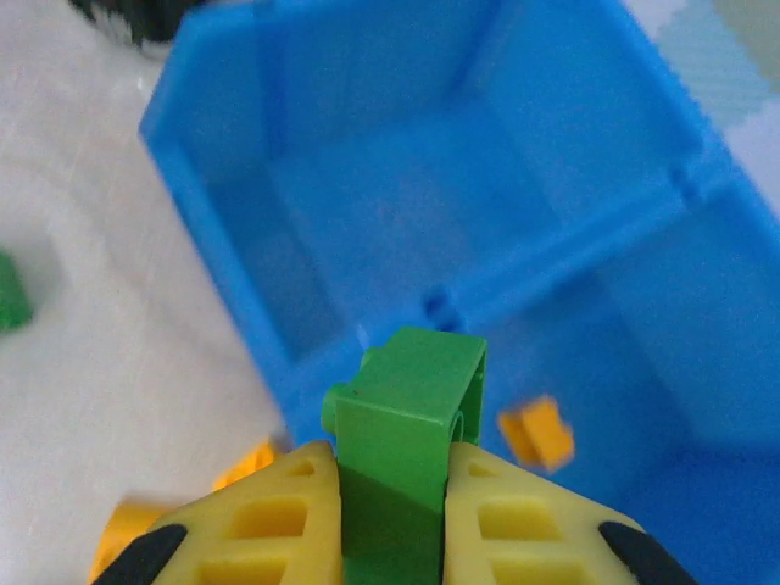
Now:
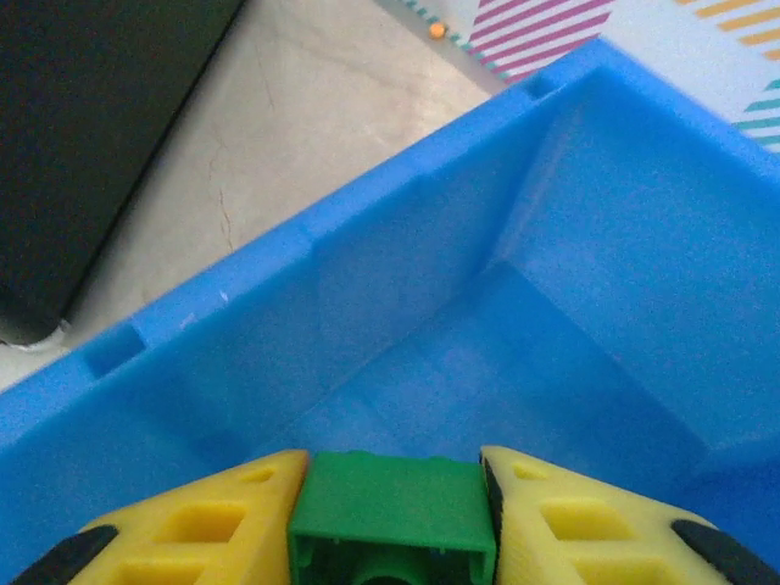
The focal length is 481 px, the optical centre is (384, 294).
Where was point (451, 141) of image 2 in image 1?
out of view
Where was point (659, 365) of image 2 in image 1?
[552, 164]
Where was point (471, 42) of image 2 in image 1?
out of view
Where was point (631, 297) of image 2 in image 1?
[545, 111]
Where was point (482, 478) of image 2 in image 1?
on the gripper
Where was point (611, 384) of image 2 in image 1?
[521, 177]
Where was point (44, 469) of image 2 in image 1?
[215, 62]
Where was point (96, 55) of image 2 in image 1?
out of view
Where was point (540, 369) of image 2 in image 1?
[479, 158]
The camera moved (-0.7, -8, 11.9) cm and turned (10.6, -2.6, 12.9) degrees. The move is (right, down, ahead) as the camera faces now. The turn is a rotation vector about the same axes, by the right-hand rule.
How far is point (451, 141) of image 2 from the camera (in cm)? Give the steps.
In image 1: out of view, so can't triangulate
Estimated depth ≈ 13.2 cm
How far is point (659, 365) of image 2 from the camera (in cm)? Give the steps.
In image 1: (552, 164)
Lens distortion: small
Corrected for the turn = (552, 164) rotated by (-10.6, 2.6, -12.9) degrees = (547, 219)
Disparity in y = 219 − 365 = -146 px
Pixels from centre = 219 − 294 = -75 px
Depth = (focal length × move down − pixels from centre × move ahead) / disparity = (481 × (-8) − (-75) × 11.9) / (-146) = (-3848 − (-892.5)) / (-146) = -2955.5 / (-146) = 20.2 cm
